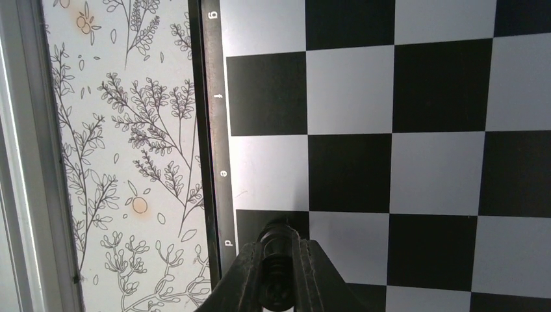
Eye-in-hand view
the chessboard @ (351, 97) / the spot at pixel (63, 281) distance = 7.7 inches
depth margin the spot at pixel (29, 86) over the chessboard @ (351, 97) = 1.7 inches
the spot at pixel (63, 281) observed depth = 6.6 inches
